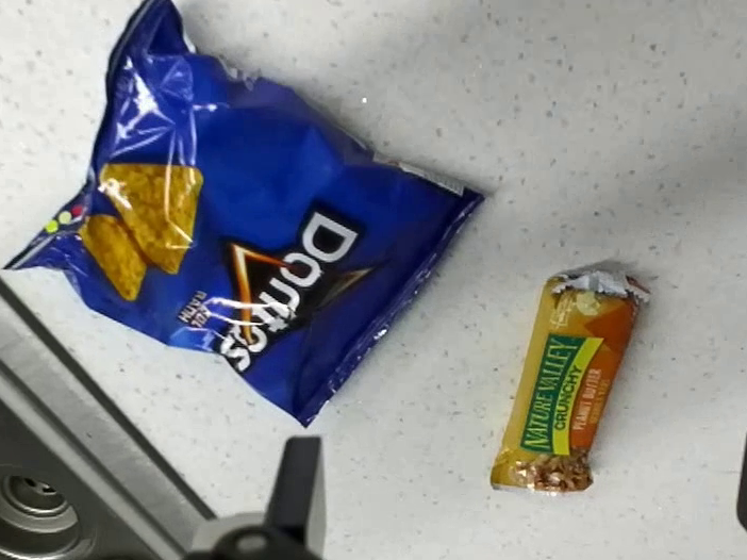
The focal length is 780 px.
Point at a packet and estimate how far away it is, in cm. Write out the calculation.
Pixel: (245, 237)
Endpoints: (97, 138), (390, 322)
Apparent size = sqrt((390 - 97)**2 + (322 - 138)**2) = 346 px
True size ~ 13.9 cm
Distance = focal length * true size / apparent size = 780 * 13.9 / 346 = 31.3 cm
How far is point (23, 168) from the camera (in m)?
0.32
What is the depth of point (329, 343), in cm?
34.6
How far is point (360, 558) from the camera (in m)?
0.46
